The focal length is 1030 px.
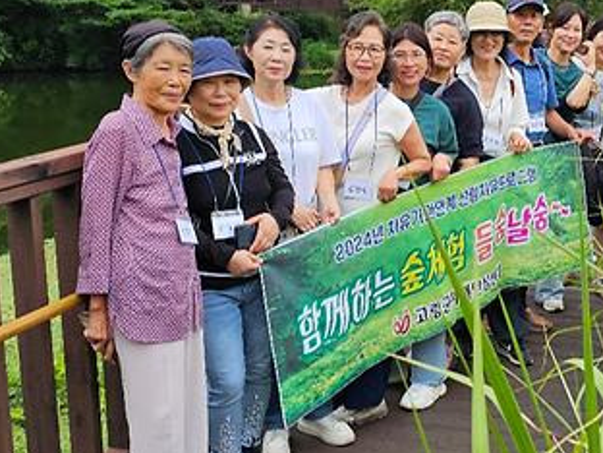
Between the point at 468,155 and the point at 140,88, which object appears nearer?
the point at 140,88

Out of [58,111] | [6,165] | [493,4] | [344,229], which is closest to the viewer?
[6,165]

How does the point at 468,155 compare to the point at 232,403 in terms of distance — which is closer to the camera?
the point at 232,403

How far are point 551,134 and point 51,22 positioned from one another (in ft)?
80.7

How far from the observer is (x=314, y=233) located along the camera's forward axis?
2.71m

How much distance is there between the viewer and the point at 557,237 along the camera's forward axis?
145 inches

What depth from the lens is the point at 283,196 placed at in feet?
8.65

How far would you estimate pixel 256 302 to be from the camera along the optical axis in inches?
104

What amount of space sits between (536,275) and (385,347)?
75 centimetres

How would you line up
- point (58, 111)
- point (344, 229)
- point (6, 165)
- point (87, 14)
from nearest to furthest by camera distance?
1. point (6, 165)
2. point (344, 229)
3. point (58, 111)
4. point (87, 14)

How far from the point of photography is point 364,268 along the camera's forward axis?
293 cm

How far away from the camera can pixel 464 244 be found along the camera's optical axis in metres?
3.26

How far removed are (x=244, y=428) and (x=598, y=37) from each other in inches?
84.0

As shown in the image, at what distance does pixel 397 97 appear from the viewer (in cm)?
306

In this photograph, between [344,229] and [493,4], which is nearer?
[344,229]

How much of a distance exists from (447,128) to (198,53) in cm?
102

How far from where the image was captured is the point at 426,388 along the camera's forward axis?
3.12m

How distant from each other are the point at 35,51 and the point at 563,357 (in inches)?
1000

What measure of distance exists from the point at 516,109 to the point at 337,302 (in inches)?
42.3

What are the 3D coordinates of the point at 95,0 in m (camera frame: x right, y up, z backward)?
(-4.92, 5.49, -25.86)

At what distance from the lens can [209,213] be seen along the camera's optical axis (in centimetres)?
244

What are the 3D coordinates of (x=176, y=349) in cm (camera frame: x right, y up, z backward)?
(-25, -26, -225)

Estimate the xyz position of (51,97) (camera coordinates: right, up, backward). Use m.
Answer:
(-5.48, 2.89, -23.97)
